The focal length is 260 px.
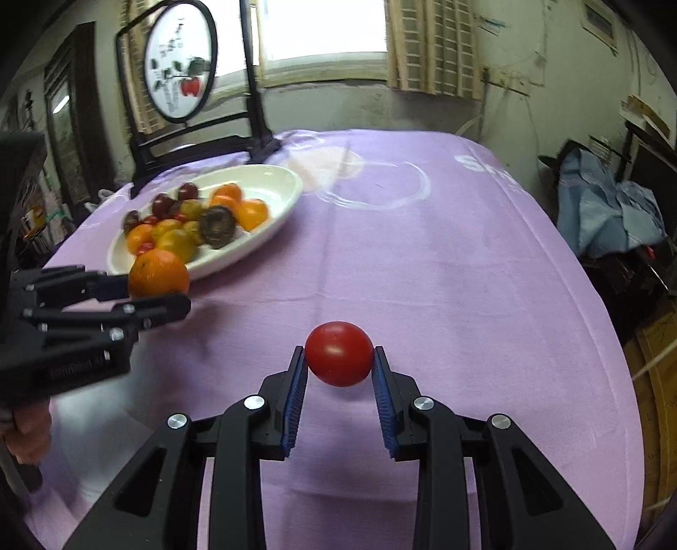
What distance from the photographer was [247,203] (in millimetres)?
241

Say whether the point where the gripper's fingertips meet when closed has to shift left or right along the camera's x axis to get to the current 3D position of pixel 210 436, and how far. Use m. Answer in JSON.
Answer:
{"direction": "left", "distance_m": 0.041}

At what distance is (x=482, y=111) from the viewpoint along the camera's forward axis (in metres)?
0.747

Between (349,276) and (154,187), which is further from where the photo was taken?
(154,187)

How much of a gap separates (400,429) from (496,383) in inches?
4.07

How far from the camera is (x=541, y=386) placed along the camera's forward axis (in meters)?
0.125

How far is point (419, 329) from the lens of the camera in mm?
169

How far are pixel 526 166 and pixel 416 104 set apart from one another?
57.4 centimetres

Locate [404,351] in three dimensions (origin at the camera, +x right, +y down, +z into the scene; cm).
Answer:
(4.1, 4.0, 15.9)

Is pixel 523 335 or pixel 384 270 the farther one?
pixel 384 270

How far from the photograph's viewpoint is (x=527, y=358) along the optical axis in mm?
140

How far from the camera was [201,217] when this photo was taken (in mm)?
231

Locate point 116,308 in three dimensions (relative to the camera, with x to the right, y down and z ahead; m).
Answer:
(-0.110, 0.010, 0.093)

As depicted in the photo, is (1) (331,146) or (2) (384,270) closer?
(2) (384,270)

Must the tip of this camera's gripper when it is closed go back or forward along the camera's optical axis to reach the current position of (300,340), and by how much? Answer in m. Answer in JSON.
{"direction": "forward", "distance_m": 0.045}

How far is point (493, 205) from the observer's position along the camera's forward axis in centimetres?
27.1

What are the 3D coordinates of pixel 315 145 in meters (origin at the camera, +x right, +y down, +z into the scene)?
(-0.046, -0.270, 0.440)

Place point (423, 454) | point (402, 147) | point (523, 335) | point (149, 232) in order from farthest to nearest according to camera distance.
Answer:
point (402, 147)
point (149, 232)
point (523, 335)
point (423, 454)

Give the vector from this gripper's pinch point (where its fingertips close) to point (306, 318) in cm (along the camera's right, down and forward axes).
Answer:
(-2.6, -1.5, 5.7)

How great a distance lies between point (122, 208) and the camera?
1.304ft

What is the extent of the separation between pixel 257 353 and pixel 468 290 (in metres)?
0.165

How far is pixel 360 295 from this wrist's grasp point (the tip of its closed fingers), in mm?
75

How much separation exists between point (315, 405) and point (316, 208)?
21.6 centimetres

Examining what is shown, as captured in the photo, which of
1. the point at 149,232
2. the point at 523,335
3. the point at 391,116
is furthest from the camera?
the point at 391,116

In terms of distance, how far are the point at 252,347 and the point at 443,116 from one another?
3.555 feet

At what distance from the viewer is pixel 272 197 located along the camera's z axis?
311 millimetres

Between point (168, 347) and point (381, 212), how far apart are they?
0.244 m
